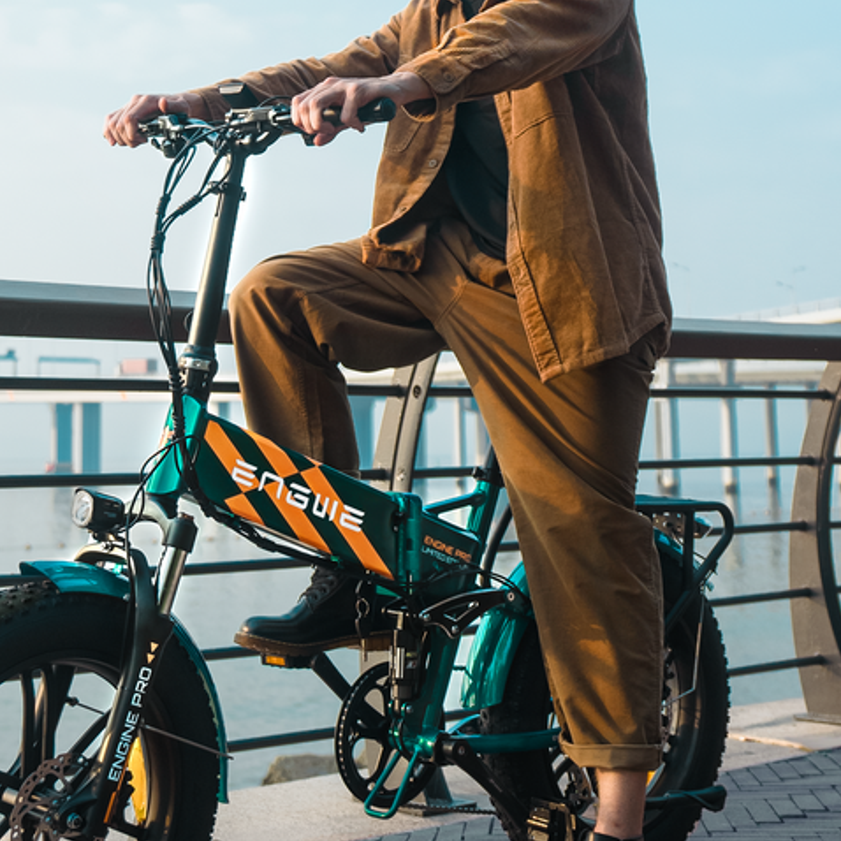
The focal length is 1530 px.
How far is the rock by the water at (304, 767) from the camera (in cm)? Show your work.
Edges: (262, 777), (335, 765)
True size: about 37.5 cm
Apparent size = sqrt((335 - 262)^2 + (777 - 765)^2) = 74 px
Distance from the camera = focal length * true size / apparent size = 1530 * 37.5 / 74 = 775.3 cm
